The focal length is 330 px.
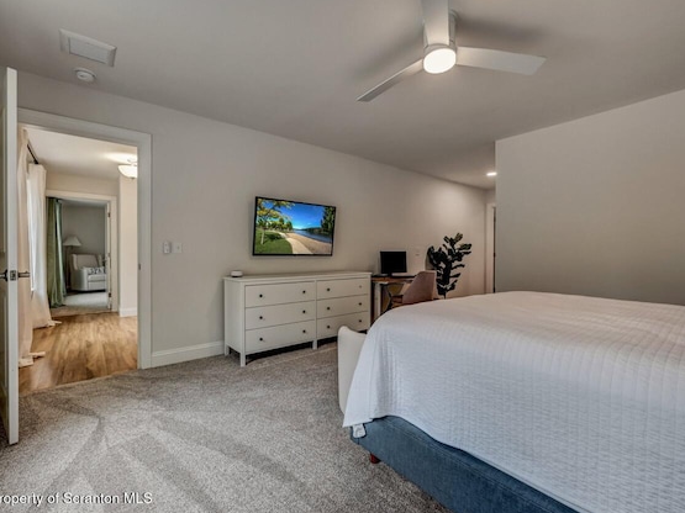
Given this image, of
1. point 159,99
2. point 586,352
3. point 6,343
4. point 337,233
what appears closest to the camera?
point 586,352

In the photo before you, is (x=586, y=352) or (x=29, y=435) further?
(x=29, y=435)

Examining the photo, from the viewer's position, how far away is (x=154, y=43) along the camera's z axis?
2018 millimetres

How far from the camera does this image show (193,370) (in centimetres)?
282

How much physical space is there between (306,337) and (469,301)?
6.40 feet

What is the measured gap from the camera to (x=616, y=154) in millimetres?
3083

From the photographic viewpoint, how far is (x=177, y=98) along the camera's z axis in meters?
2.74

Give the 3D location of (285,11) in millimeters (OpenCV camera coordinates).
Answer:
(-307, -1313, 1765)

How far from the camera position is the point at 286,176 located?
148 inches

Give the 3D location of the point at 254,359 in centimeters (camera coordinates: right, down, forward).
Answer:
(-85, 100, 315)

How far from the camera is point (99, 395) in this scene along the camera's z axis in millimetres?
2321

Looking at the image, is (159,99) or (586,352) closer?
(586,352)

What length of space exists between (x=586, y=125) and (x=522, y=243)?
49.8 inches

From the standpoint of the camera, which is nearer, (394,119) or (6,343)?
(6,343)

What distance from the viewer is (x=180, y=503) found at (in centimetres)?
134

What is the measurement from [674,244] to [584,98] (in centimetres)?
144

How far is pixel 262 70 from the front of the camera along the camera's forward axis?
2344 millimetres

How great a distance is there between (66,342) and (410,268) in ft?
15.2

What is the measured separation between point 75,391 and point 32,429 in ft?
1.77

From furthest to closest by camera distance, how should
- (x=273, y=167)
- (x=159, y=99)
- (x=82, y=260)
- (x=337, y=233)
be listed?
1. (x=82, y=260)
2. (x=337, y=233)
3. (x=273, y=167)
4. (x=159, y=99)

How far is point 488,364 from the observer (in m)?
1.15

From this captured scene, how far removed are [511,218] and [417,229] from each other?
68.4 inches

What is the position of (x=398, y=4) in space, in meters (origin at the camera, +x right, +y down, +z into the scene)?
(0.28, -1.30, 1.71)
